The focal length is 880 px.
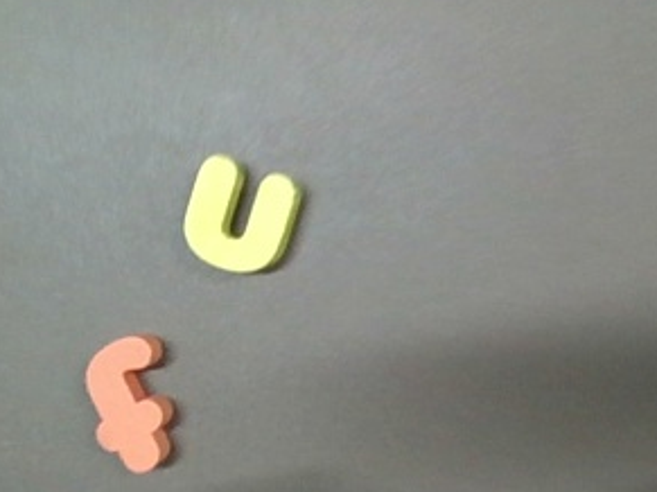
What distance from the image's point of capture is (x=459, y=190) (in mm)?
202

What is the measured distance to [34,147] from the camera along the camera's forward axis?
220 mm

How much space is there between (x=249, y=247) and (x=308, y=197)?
18 mm

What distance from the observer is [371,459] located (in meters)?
0.206

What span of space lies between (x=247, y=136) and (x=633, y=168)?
0.298ft

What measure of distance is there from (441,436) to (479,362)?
20mm

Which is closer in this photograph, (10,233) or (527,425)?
(527,425)

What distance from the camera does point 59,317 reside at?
8.63 inches

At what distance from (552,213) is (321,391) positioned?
0.068 m

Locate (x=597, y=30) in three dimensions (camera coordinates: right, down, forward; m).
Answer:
(0.062, -0.050, 0.196)

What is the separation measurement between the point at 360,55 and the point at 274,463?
9.9 cm

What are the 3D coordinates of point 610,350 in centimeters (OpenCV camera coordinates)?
(6.4, 2.4, 19.6)

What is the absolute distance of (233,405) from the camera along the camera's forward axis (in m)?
0.212

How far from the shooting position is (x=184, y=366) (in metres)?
0.214

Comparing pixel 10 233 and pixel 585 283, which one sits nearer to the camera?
pixel 585 283

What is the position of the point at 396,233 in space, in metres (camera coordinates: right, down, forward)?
(0.016, -0.003, 0.205)

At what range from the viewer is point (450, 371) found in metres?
0.202

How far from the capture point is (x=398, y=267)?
20.5 cm

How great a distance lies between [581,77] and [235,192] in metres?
0.084

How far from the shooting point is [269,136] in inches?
8.27

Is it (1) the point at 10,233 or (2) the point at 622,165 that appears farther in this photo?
(1) the point at 10,233
